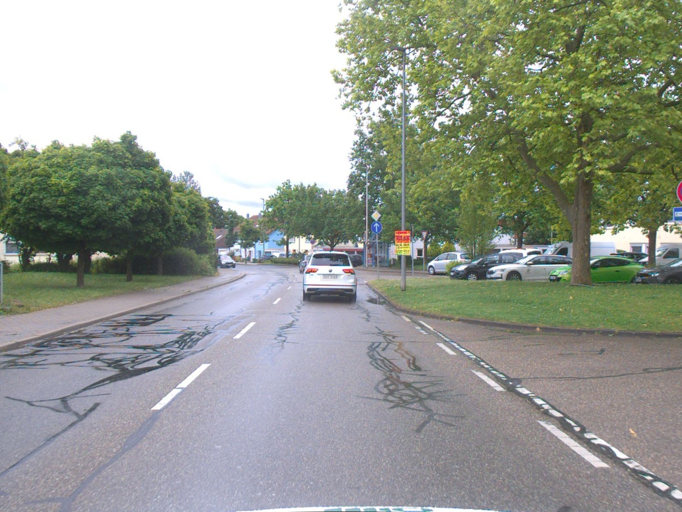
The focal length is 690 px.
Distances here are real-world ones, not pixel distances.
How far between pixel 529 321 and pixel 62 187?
55.8ft

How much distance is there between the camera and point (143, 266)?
4242 cm

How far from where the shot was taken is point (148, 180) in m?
26.5

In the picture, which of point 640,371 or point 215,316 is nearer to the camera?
point 640,371

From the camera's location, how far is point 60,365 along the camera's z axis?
33.3 ft

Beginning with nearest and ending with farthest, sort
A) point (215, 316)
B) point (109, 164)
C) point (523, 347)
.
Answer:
point (523, 347)
point (215, 316)
point (109, 164)

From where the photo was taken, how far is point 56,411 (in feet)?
23.4

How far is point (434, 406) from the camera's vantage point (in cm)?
729

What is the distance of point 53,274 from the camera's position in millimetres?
34770

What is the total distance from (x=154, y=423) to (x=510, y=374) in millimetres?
4986

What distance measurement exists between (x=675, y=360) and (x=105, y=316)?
13.0 m

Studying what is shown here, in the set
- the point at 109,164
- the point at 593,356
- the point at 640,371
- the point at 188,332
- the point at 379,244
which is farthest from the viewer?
the point at 379,244

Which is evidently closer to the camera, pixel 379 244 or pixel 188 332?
pixel 188 332

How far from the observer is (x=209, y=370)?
9.44m

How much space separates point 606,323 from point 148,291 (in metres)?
18.5

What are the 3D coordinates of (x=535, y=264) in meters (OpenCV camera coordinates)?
(9.04, 0.39, 31.95)

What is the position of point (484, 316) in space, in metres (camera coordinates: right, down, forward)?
(3.48, 1.38, 16.62)

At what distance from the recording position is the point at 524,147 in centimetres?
2436

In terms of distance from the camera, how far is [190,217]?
3978 cm

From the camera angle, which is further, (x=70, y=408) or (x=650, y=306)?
(x=650, y=306)

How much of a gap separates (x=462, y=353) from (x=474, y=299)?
8.94 m

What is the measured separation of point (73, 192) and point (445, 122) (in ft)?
47.1

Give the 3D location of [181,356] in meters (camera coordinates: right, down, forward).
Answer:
(-2.53, 1.52, 10.93)
